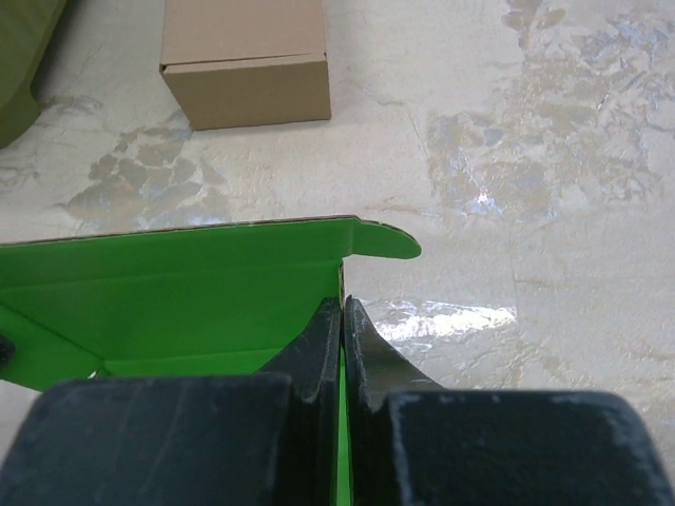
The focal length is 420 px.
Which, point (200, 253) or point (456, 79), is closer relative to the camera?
point (200, 253)

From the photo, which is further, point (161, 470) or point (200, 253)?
point (200, 253)

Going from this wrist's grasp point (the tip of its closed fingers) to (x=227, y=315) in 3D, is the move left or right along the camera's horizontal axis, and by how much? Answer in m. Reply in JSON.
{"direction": "left", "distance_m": 0.045}

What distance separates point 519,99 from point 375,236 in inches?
8.42

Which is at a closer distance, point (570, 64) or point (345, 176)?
point (345, 176)

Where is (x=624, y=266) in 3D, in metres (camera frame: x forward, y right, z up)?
(0.237, 0.161, -0.004)

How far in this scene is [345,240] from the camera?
0.126 metres

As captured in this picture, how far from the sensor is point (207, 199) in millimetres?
253

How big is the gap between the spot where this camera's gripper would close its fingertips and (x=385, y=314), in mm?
83

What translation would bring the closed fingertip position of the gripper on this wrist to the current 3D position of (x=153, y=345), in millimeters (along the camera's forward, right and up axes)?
(27, -81, -19)

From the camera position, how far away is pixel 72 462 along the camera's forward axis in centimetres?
3.0

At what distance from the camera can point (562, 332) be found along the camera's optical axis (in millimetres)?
224

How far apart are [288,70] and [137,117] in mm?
118

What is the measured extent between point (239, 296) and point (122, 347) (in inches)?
2.61

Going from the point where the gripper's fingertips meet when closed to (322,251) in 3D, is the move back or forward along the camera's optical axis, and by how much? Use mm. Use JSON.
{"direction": "back", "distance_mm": 19}

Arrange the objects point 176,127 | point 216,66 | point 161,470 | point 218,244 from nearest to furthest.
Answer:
point 161,470 < point 218,244 < point 216,66 < point 176,127

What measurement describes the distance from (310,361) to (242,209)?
179mm

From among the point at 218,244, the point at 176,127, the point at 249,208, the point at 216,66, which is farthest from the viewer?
the point at 176,127

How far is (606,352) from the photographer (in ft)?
0.723

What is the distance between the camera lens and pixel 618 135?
0.880ft

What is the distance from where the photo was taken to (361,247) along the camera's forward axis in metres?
0.129

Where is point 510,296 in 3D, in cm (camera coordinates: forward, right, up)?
(23.1, 9.2, -2.1)

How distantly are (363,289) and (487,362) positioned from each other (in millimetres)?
77

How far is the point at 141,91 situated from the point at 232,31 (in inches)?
3.67

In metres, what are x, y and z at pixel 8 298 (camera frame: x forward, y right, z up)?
(0.136, -0.112, -0.013)

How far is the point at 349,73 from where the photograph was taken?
287mm

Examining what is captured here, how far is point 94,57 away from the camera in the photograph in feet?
0.963
